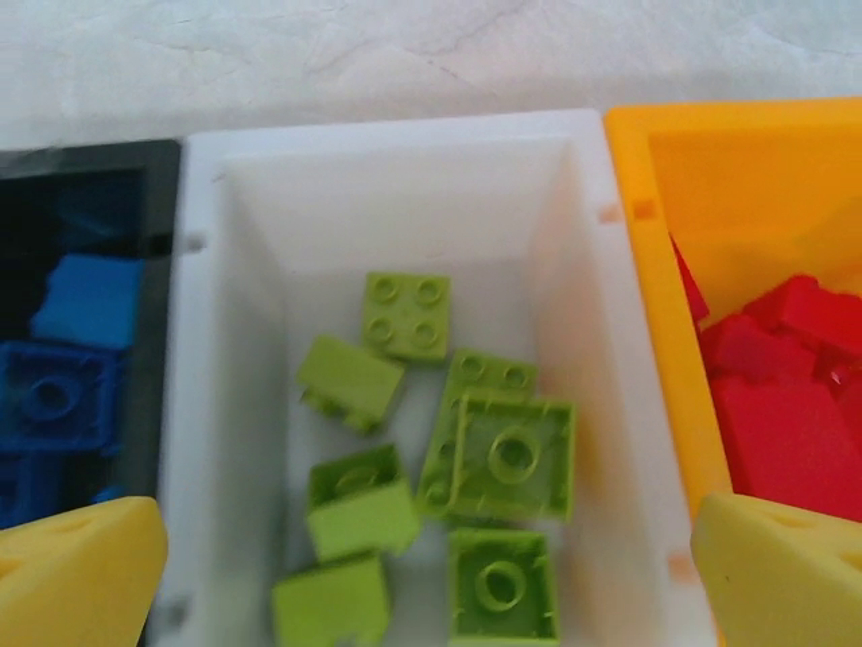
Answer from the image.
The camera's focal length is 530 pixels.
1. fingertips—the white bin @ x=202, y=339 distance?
Around 75 millimeters.
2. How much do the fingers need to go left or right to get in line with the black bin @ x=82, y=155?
Left 97 millimeters.
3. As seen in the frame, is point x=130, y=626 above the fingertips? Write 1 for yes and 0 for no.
0.
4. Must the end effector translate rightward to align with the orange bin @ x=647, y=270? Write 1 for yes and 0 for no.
1
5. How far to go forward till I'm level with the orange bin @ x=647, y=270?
Around 61 millimeters.
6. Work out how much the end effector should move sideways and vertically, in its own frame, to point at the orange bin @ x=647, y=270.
Right 58 millimeters, up 25 millimeters.
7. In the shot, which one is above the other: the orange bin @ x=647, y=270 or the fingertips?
The orange bin @ x=647, y=270.
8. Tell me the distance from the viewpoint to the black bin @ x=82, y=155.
Around 149 millimeters.
